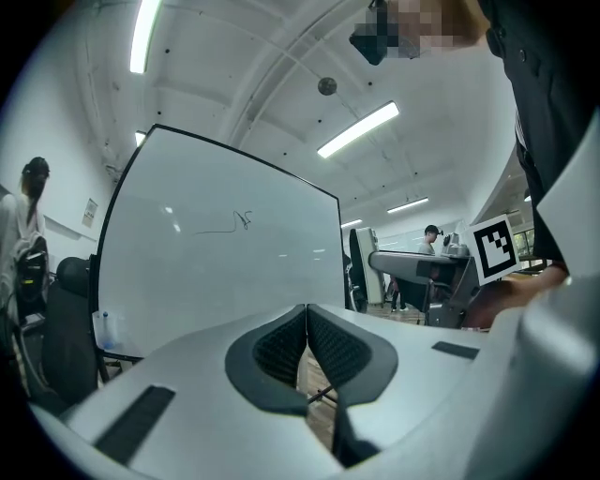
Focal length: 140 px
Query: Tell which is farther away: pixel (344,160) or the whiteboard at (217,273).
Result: pixel (344,160)
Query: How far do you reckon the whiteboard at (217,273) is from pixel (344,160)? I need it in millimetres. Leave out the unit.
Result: 3589
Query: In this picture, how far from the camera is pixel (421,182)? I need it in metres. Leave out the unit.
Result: 3.391
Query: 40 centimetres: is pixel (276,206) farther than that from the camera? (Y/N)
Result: Y.
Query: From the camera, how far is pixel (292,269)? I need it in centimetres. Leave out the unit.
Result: 69.8
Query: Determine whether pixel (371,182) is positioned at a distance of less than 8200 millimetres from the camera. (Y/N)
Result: Y.
